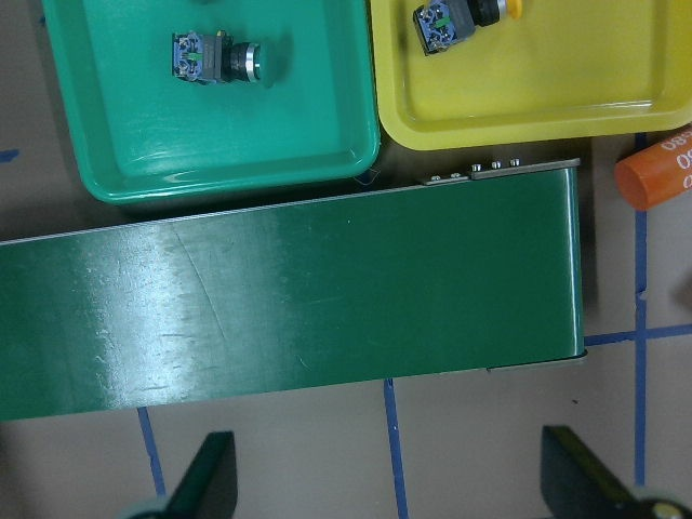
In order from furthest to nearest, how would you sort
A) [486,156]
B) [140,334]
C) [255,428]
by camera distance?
[255,428], [486,156], [140,334]

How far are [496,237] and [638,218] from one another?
0.523ft

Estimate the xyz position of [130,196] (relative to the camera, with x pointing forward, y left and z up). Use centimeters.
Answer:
(42.4, 18.4, 5.3)

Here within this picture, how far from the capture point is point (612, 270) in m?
0.453

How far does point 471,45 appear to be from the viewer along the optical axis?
41.3 centimetres

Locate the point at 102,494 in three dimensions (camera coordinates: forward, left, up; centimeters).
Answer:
(51.8, 25.5, -24.3)

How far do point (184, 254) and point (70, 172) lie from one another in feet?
0.498

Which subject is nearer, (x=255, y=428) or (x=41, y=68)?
(x=41, y=68)

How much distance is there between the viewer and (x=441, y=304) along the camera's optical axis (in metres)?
0.390

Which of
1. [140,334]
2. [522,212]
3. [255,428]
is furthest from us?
[255,428]

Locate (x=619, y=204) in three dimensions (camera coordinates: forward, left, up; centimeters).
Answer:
(44.1, -23.8, 4.8)

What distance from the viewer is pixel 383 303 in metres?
0.390

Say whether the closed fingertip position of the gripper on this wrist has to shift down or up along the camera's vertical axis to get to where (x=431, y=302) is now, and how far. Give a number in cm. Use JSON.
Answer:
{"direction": "up", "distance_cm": 2.5}

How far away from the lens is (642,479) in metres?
0.500

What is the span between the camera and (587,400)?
0.482 m

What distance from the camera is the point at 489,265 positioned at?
0.383 metres

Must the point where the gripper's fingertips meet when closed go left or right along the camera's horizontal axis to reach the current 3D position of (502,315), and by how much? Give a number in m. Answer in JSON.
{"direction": "right", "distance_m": 0.108}

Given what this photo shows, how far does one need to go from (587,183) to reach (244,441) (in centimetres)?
40.2

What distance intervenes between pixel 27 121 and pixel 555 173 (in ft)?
1.441

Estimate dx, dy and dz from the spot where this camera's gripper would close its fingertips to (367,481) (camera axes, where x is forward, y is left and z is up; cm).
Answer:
(34.6, -0.7, -16.6)

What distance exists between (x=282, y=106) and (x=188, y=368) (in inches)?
9.07

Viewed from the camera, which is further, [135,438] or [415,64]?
[135,438]

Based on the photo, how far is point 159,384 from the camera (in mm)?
408

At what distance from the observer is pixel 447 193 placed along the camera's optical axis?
37.2 centimetres

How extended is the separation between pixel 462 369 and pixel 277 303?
0.509 ft

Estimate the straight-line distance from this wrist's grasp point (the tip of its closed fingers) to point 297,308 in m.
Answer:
0.239

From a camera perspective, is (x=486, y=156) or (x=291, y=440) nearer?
(x=486, y=156)
